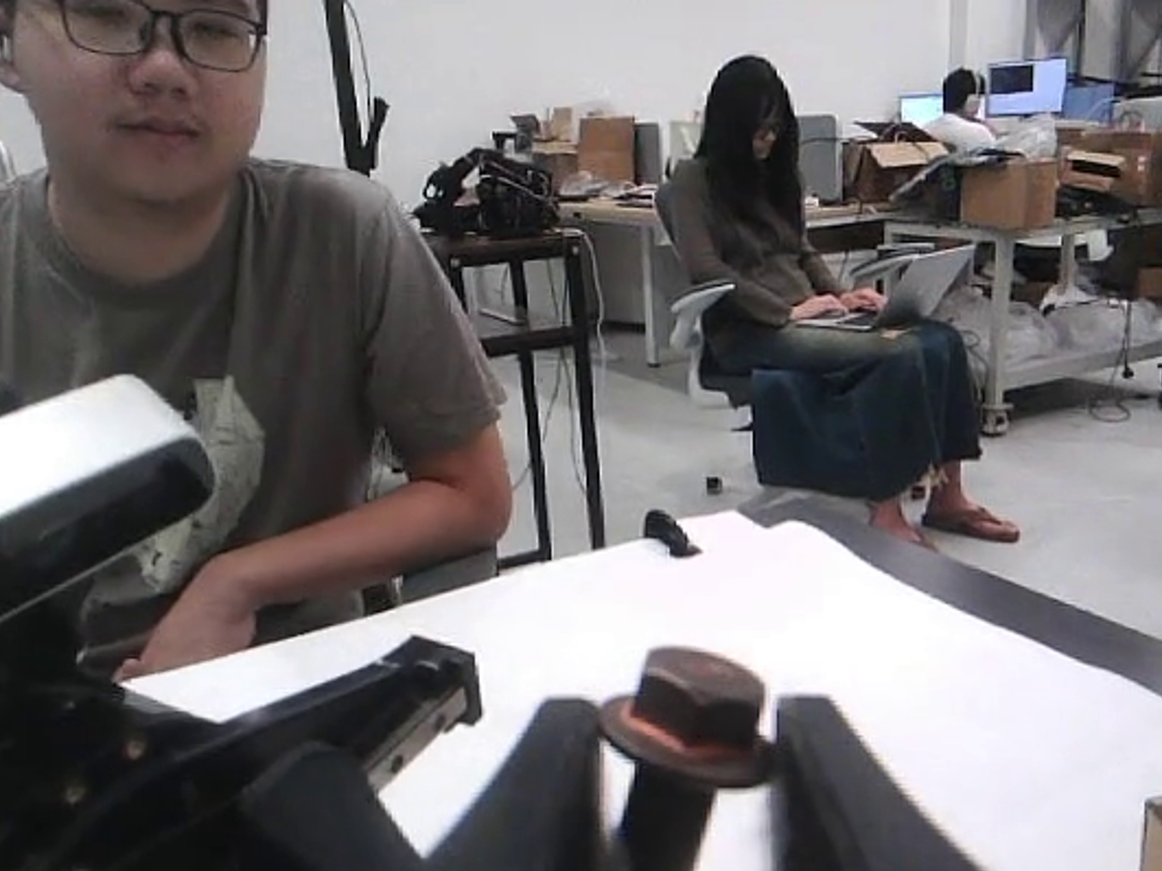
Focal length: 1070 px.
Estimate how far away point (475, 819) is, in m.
0.088
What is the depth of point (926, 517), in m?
2.930
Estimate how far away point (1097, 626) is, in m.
0.680
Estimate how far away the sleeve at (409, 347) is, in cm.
75.1
